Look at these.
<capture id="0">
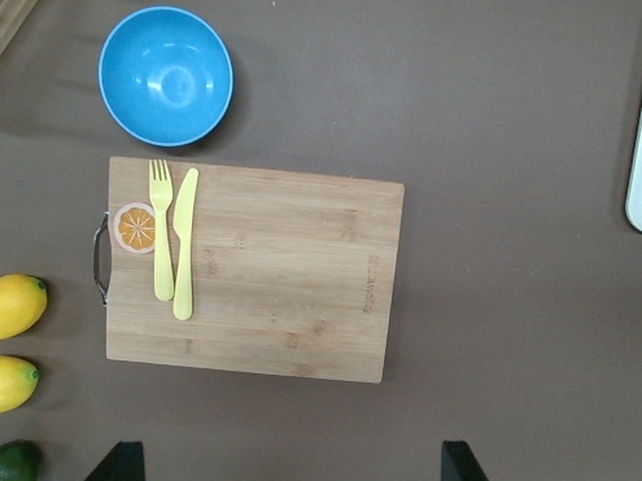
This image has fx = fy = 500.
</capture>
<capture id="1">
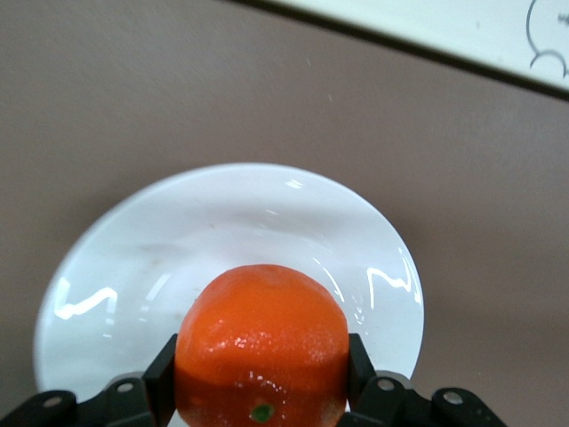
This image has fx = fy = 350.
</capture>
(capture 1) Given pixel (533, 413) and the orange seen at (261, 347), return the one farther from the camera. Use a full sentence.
From the camera's viewpoint, the farther of pixel (533, 413) and the orange seen at (261, 347) is pixel (533, 413).
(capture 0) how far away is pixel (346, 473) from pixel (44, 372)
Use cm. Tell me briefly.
Measured point to point, pixel (44, 372) and pixel (346, 473) are 39.5cm apart.
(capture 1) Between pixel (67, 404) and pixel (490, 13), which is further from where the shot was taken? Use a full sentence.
Seen from the camera, of pixel (490, 13) and pixel (67, 404) the further one is pixel (490, 13).
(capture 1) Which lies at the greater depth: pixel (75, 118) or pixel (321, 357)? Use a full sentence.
In terms of distance to the camera, between pixel (75, 118) and pixel (321, 357) the larger belongs to pixel (75, 118).
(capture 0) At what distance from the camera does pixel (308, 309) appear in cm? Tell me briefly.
The z-distance from the camera to pixel (308, 309) is 58.2cm.
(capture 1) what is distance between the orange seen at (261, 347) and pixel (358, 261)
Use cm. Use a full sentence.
The vector from the orange seen at (261, 347) to pixel (358, 261) has a length of 11.4cm.
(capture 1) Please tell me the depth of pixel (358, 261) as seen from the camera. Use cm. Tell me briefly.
The image puts pixel (358, 261) at a depth of 22.0cm.
